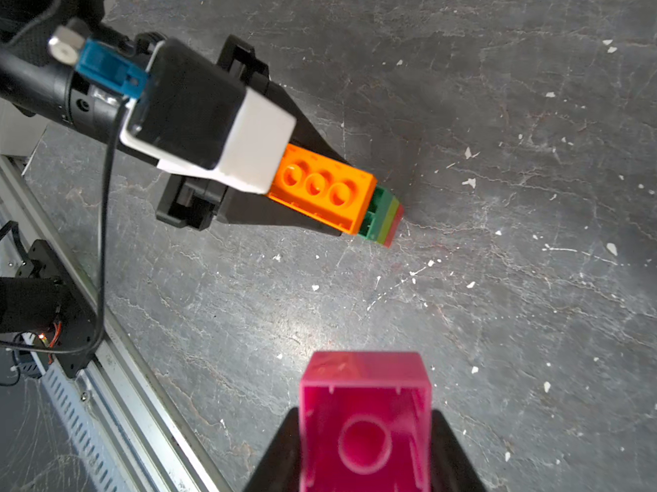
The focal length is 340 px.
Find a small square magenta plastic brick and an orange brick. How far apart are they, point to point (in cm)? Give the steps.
Small square magenta plastic brick: pixel (363, 392), depth ~ 8.6 cm
Orange brick: pixel (316, 186), depth ~ 18.1 cm
Offset across the image ~ 6.8 cm
Depth offset = 18.1 - 8.6 = 9.5 cm
Distance = sqrt(offset across the image**2 + depth offset**2) = sqrt(6.8**2 + 9.5**2) = 11.7 cm
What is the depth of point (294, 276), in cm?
33.2
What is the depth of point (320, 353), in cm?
9.6
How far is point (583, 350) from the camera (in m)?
0.242
